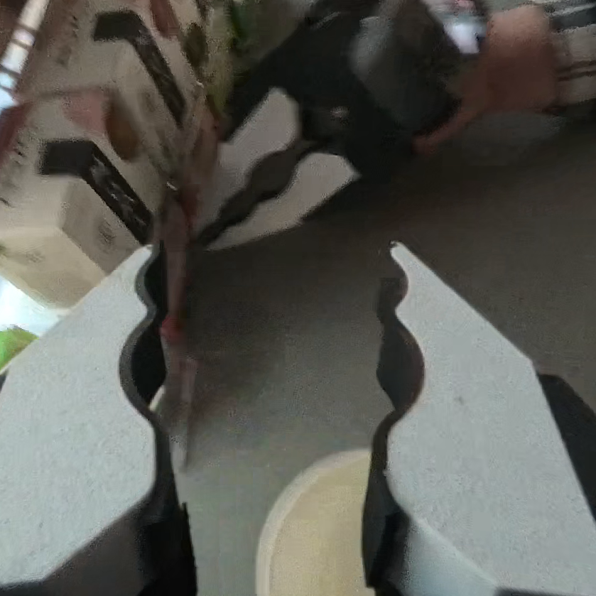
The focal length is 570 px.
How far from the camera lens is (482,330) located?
0.103 m

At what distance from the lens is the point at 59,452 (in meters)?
0.076

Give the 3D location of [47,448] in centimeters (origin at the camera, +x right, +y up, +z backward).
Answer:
(-3.5, -2.1, -7.7)

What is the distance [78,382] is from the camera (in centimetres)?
8.8

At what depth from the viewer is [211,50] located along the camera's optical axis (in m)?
0.432

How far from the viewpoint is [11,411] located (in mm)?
82

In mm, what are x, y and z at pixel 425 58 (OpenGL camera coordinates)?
(44, 84, -205)

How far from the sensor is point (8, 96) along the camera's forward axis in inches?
13.39

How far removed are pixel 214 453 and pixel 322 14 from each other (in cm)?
25.9

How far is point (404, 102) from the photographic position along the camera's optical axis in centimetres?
21.4

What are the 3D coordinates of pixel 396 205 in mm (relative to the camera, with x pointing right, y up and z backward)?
(68, 64, -405)

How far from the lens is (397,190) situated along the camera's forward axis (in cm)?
41.1

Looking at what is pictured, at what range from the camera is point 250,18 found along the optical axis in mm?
510
